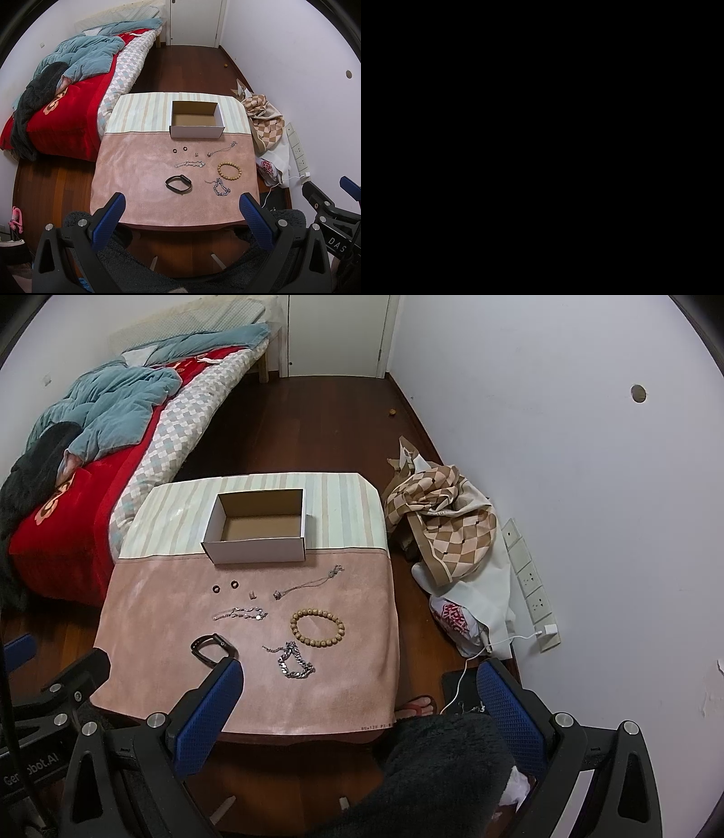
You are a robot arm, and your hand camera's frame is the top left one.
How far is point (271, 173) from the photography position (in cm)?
72.6

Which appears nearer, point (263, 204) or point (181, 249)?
point (181, 249)

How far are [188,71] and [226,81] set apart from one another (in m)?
0.458

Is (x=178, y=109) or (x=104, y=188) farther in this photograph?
(x=178, y=109)

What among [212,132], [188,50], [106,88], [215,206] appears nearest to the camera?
[215,206]

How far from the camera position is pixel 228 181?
422 millimetres

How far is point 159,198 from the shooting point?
390 millimetres

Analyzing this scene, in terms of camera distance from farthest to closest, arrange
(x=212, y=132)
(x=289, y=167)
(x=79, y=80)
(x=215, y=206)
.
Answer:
(x=289, y=167) → (x=79, y=80) → (x=212, y=132) → (x=215, y=206)

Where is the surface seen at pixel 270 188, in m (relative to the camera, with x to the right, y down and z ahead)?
(0.631, 0.256, 0.810)

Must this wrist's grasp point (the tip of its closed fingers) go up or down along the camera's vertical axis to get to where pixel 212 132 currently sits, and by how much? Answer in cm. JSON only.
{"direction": "up", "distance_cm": 10.4}

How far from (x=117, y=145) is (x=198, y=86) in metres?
1.144

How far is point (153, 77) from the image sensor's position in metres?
1.358

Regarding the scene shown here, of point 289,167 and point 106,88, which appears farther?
point 289,167

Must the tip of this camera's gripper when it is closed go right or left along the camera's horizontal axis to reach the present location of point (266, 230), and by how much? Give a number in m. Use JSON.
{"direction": "right", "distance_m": 0.051}

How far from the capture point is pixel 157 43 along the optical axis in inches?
68.09

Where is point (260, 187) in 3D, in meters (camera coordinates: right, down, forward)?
(0.558, 0.242, 0.840)

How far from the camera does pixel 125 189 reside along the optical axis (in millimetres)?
395

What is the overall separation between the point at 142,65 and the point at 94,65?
1.113 feet

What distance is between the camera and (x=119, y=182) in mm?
404

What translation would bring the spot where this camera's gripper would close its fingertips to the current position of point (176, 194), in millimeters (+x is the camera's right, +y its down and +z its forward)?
(-15, 89, 268)

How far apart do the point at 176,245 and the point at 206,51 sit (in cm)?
248.8

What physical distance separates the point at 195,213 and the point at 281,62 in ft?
3.875

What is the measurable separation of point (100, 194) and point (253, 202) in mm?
442

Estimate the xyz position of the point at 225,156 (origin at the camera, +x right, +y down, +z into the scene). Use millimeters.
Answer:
(153, 11, 463)

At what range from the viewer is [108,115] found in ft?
1.714

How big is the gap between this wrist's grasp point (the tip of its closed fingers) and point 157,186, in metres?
0.293

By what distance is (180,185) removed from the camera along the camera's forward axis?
16.21 inches
